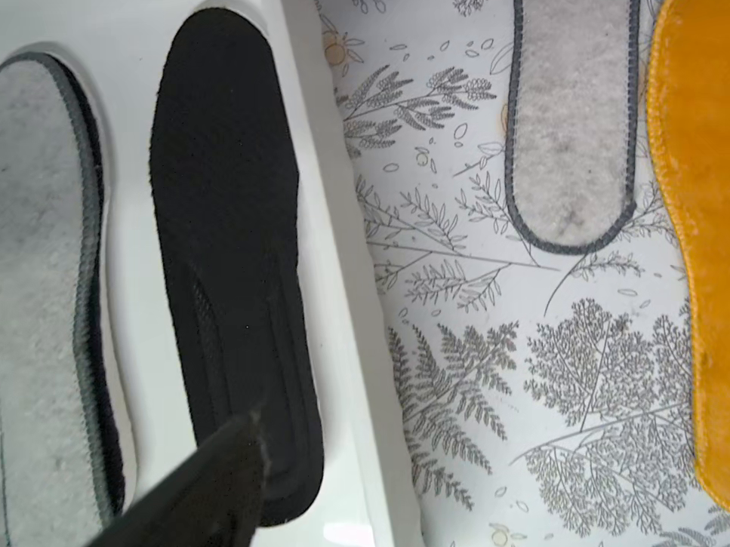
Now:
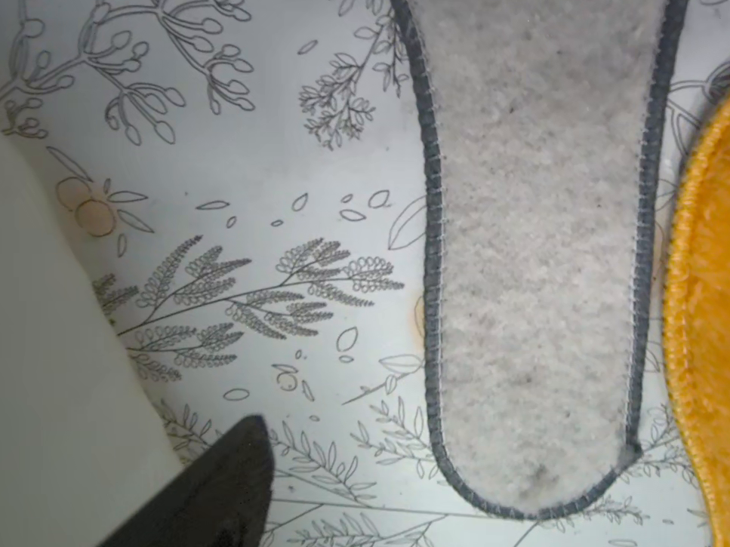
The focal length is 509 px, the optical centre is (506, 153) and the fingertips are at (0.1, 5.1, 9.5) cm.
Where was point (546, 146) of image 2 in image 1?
[578, 2]
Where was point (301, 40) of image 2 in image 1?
out of view
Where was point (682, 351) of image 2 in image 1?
[658, 132]
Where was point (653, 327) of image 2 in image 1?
[640, 123]
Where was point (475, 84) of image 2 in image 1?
out of view
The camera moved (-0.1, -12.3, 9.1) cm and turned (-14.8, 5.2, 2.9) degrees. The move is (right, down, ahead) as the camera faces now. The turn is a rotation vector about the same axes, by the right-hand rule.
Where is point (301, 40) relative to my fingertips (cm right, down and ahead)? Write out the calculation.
In image 1: out of view, so can't triangulate
Depth by eye ≈ 12.6 cm
Right of the camera ≈ -5.1 cm
Down from the camera ≈ -2.6 cm
Offset = (right, down, depth) − fingertips = (-5.1, -2.6, 12.6) − (0.1, 5.1, 9.5) = (-5.2, -7.7, 3.1) cm
Between the fingers? no
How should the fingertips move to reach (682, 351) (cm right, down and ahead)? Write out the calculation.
In image 1: (658, 132)
Lens distortion: small
Without the rotation = (658, 132) rotated by (14.8, -5.2, -2.9) degrees = (610, -9)
Parallax in y = -9 − 351 = -360 px
Pixels from centre = -9 − 153 = -162 px
Depth = (focal length × move down − pixels from centre × move ahead) ÷ parallax = (509 × (-12.3) − (-162) × 9.1) ÷ (-360) = (-6260.7 − (-1474.2)) ÷ (-360) = -4786.5 ÷ (-360) = 13.3 cm
Right of the camera ≈ 4.6 cm
Down from the camera ≈ 4.8 cm
Offset = (right, down, depth) − fingertips = (4.6, 4.8, 13.3) − (0.1, 5.1, 9.5) = (4.5, -0.3, 3.8) cm
Between the fingers? no
